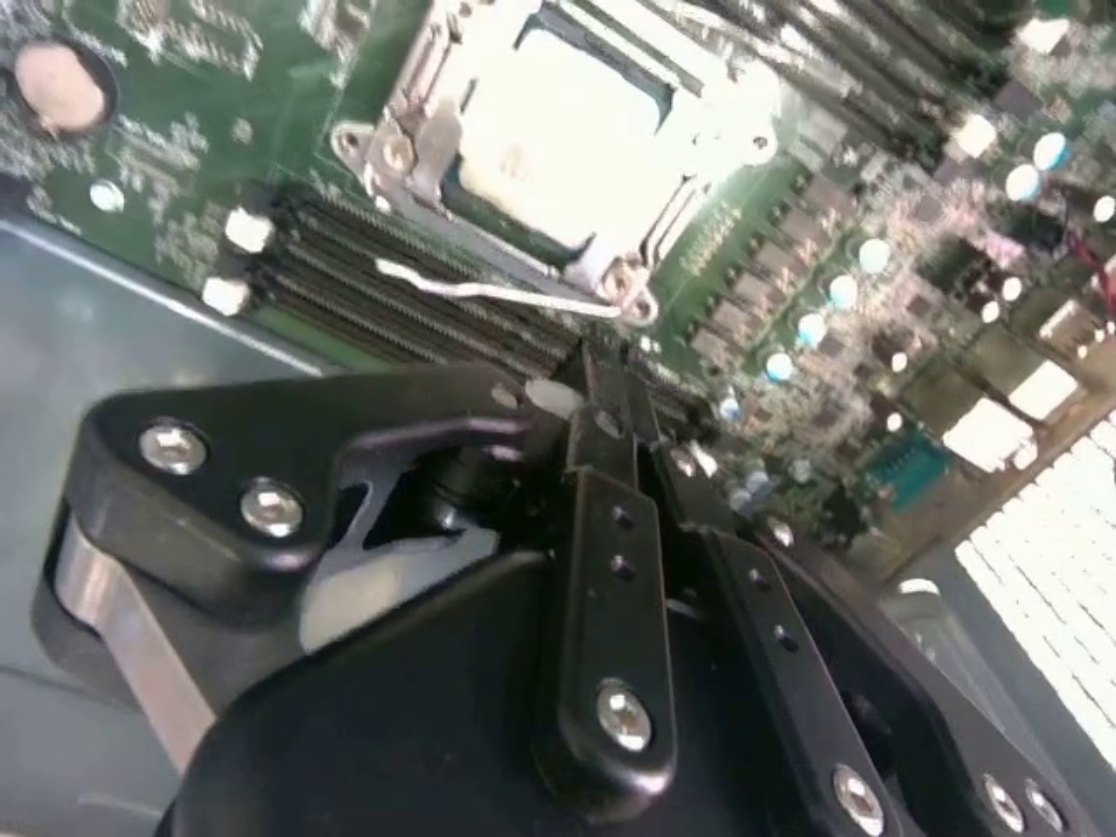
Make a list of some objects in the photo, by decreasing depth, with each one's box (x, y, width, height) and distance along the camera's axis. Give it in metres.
1. green computer motherboard: [0, 0, 1116, 575]; 0.193 m
2. silver CPU processor: [331, 0, 445, 324]; 0.177 m

